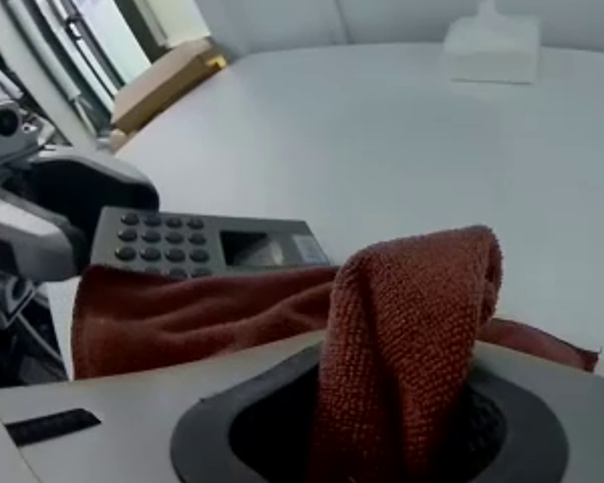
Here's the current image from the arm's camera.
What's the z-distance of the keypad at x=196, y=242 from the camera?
16.5 centimetres.

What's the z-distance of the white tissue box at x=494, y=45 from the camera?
22.2 centimetres.

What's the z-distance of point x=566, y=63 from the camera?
22.5 centimetres.

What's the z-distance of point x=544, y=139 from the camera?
19.2 centimetres.

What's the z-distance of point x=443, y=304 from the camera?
6.7 centimetres.

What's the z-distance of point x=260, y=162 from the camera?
34.7 centimetres.

